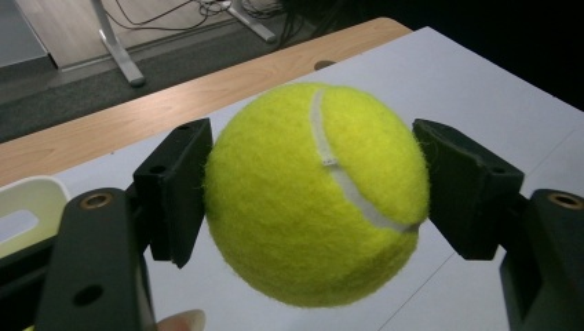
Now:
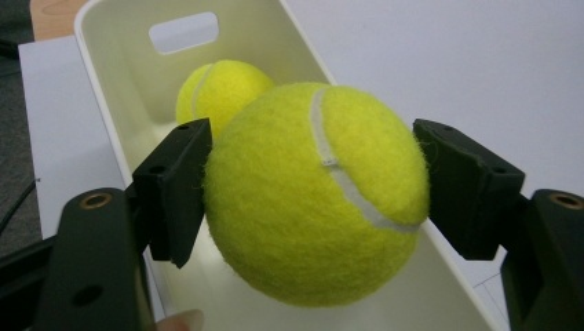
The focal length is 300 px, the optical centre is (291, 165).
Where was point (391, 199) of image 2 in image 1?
moved
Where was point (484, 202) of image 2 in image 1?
on the gripper
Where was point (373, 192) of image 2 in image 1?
moved
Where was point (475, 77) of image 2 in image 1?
hidden
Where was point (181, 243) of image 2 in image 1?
on the gripper
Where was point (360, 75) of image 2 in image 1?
hidden
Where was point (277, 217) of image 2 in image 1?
moved
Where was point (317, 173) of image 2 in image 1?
moved
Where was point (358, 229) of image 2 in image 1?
moved
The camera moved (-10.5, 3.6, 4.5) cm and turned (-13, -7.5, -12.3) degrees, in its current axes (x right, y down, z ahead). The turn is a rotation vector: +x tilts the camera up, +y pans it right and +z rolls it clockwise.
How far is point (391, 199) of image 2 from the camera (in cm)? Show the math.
Match in image 1: it moved, so can't triangulate
Estimated depth: about 7.5 cm
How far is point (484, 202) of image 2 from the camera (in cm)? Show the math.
Match in image 1: it moves with the camera, so can't triangulate
Estimated depth: about 7.7 cm
